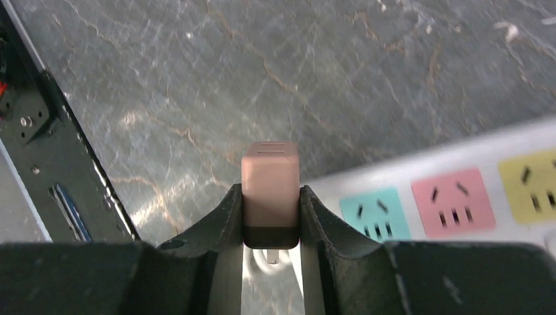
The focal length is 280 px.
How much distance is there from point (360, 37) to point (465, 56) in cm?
6.4

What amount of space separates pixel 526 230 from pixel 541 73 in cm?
8.7

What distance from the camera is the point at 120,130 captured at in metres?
0.275

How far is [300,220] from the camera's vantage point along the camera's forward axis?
0.125m

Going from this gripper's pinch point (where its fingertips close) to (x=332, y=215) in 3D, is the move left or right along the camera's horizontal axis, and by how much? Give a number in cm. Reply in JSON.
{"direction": "right", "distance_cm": 2.2}

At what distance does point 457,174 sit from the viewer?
15.0 centimetres

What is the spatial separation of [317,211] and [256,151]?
0.048 m

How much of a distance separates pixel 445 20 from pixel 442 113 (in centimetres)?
5.6

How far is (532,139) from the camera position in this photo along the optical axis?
13.8 centimetres

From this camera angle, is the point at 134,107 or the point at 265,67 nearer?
the point at 265,67

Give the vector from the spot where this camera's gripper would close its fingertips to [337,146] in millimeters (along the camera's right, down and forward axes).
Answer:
(45, -25, 52)

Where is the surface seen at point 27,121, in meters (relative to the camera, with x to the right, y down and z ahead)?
(-0.276, -0.041, 0.311)

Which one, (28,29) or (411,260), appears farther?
(28,29)

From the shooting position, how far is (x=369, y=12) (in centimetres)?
18.4

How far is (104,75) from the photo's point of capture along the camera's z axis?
0.275m

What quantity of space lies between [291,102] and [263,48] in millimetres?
47

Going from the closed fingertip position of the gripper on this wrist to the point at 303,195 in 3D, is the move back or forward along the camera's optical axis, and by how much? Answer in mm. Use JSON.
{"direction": "back", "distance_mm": 24}

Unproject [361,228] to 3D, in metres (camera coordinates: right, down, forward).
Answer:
(0.052, 0.042, 0.172)

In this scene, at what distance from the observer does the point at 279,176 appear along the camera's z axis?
125 millimetres

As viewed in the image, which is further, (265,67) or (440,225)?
(265,67)

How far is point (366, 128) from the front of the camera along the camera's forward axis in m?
0.193

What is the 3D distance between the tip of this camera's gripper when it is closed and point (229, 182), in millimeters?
96

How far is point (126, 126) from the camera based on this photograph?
272 mm

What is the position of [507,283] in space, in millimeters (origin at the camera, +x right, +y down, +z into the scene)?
(26, 14, 32)

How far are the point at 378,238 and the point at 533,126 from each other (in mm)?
97

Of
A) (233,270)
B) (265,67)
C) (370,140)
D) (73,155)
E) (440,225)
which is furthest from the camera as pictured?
(73,155)

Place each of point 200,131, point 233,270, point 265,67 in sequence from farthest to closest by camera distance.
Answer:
point 200,131
point 265,67
point 233,270
